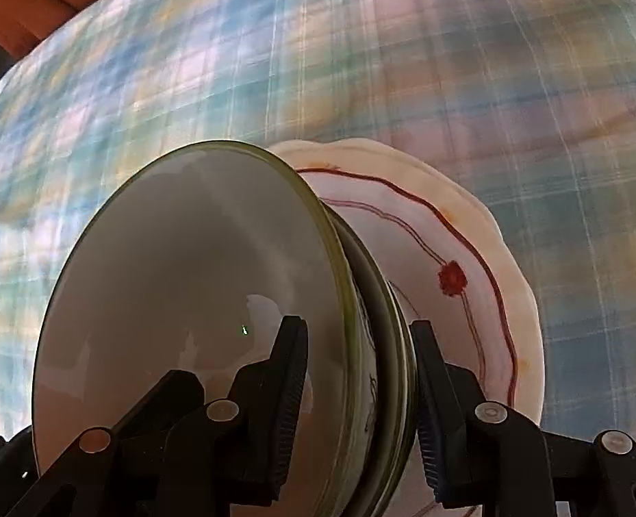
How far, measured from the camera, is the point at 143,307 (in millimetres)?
139

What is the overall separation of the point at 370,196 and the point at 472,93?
0.10 m

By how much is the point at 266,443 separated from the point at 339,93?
0.734 feet

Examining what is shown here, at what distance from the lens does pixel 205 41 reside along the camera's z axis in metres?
0.32

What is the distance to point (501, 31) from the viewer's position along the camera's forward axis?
21.7 cm

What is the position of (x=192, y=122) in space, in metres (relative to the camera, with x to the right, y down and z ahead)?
(-0.096, -0.100, 0.293)

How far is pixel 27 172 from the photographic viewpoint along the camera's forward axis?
15.18 inches

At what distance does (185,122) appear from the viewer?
0.971 feet

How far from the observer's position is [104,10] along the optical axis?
1.396ft

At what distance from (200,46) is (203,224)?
26.8cm

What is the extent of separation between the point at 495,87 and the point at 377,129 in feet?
0.24

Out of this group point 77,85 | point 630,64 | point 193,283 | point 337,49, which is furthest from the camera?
point 77,85

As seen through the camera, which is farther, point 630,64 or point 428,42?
point 428,42

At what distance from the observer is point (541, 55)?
0.20 metres

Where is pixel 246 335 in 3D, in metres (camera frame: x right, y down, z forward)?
(-0.024, 0.026, 0.140)

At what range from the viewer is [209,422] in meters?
0.08

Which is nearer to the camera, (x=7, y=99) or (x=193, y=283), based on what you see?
(x=193, y=283)

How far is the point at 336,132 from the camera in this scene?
24.1cm

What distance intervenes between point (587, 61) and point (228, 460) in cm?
25.9

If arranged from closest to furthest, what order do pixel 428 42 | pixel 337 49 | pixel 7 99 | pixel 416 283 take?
pixel 416 283 < pixel 428 42 < pixel 337 49 < pixel 7 99

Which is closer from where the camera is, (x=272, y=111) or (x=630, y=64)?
(x=630, y=64)

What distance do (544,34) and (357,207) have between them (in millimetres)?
170

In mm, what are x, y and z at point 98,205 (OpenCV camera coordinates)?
(-181, -40, 312)
